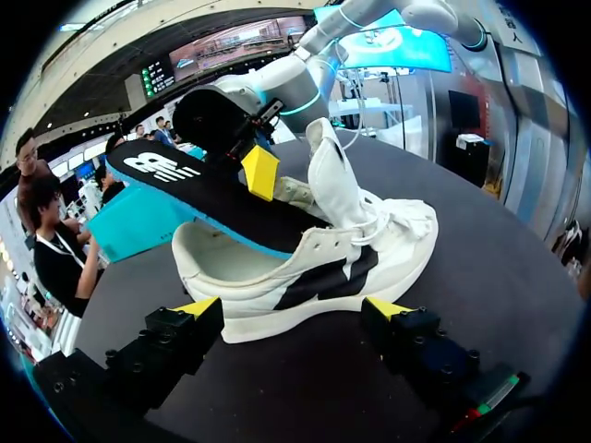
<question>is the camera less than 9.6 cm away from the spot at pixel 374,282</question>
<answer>no</answer>
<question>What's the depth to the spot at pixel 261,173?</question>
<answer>14.3 cm</answer>
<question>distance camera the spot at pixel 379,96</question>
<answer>297.1 cm</answer>
